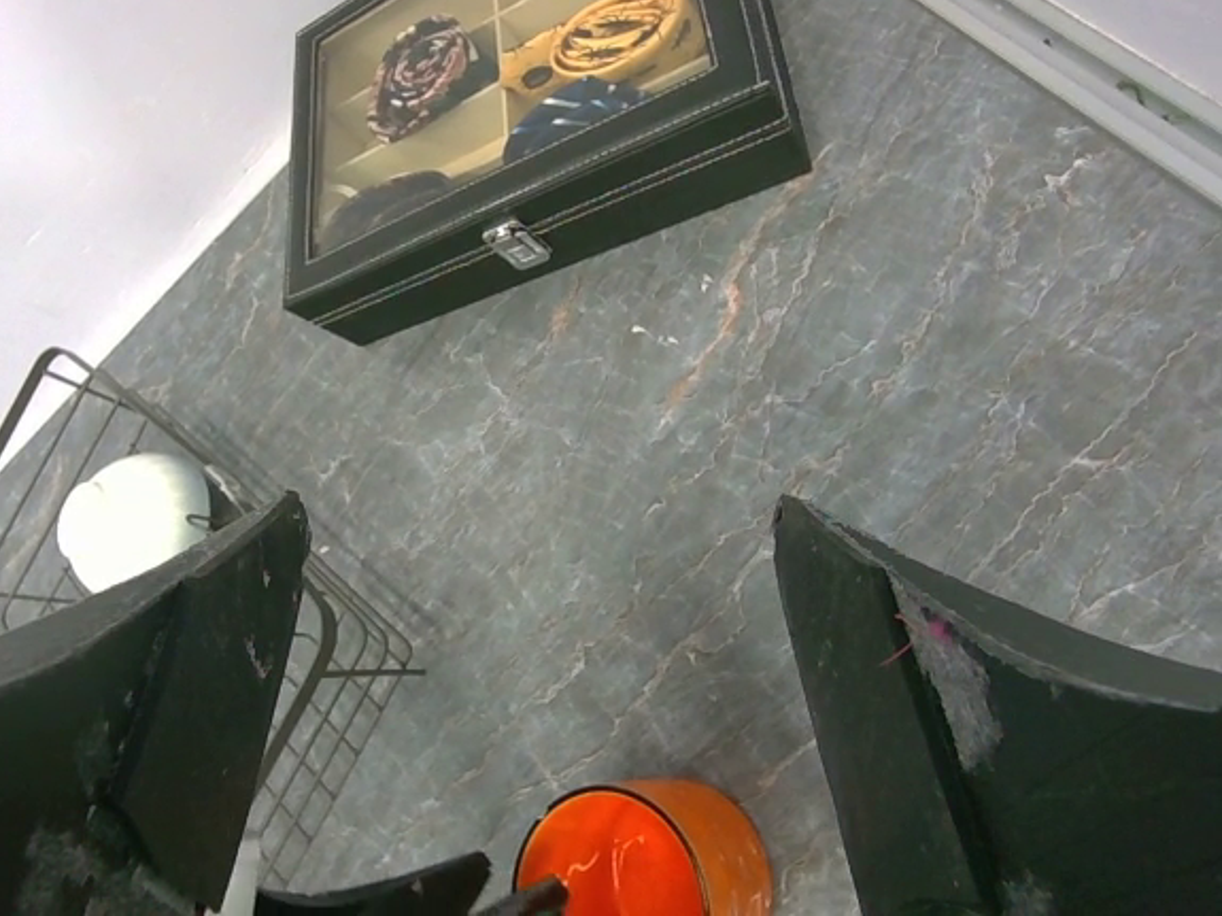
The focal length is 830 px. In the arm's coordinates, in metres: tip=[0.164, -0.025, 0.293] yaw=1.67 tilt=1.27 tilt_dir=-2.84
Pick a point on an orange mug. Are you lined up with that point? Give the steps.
Orange mug: pixel (664, 846)
Going straight down, the gripper lands at: (880, 632)
Offset right in the image ≈ -0.080 m
Offset up in the image ≈ -0.085 m
Image right, in the arm's axes = (cos(yaw), sin(yaw)) = (cos(1.67), sin(1.67)) = (-0.099, 0.995)
Image up, in the arm's axes = (-sin(yaw), cos(yaw)) = (-0.995, -0.099)
Move = offset right × image right + offset up × image up = -0.080 × (-0.099, 0.995) + (-0.085) × (-0.995, -0.099) = (0.092, -0.071) m
Target = tip + move = (0.164, -0.025) + (0.092, -0.071) = (0.256, -0.096) m
Length of the move = √(0.092² + (-0.071)²) = 0.116 m
Lined up (within 0.02 m)? 0.116 ≥ 0.02, so no
